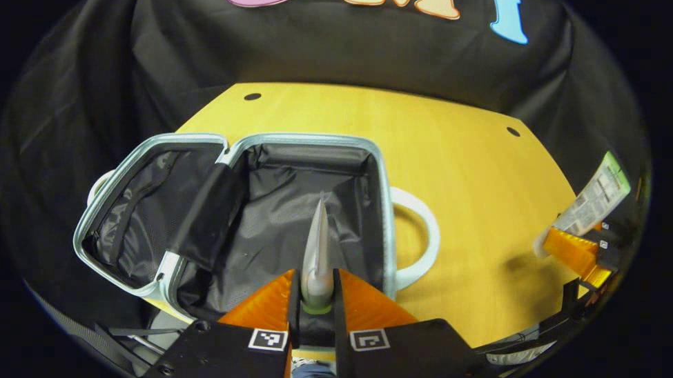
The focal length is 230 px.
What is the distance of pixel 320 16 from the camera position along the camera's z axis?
16.89 inches

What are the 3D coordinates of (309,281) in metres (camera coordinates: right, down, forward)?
(-0.013, 0.055, 0.104)

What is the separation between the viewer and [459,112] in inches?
22.89

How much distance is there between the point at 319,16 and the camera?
0.431m

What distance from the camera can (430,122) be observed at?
52.1 cm

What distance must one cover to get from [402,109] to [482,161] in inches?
10.57

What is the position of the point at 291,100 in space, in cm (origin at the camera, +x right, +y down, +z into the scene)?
(-12.3, -28.4, 56.7)

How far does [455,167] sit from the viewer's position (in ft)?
1.335

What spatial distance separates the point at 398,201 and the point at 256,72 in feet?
2.159

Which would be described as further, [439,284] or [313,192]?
[313,192]

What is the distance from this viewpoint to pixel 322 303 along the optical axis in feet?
0.362

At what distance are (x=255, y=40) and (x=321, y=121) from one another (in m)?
0.396

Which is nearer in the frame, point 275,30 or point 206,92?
point 275,30

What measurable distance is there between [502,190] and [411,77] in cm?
45.9

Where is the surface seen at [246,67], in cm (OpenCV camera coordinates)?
(-29.3, -45.9, 58.9)

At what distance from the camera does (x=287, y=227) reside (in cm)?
28.2

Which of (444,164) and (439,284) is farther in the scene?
(444,164)

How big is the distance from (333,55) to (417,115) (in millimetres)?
319

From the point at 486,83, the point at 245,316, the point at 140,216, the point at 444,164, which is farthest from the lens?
the point at 486,83

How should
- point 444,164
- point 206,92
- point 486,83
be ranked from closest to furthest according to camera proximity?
point 444,164 → point 486,83 → point 206,92

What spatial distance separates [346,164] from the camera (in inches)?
13.23

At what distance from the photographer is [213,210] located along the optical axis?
0.240 meters

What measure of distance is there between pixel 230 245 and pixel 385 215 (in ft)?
0.646
